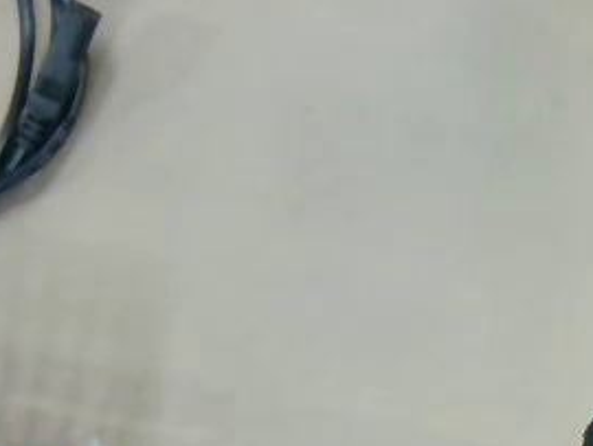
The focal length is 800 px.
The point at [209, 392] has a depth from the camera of 312 millimeters.
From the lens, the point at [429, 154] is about 311 millimeters away.
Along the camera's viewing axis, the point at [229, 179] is 319 millimeters out.
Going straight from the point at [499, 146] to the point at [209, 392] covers 151 millimeters.
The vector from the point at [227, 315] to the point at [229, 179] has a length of 54 millimeters.
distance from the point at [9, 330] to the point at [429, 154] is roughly 190 millimeters
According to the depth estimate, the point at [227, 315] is 314 millimeters from the camera.
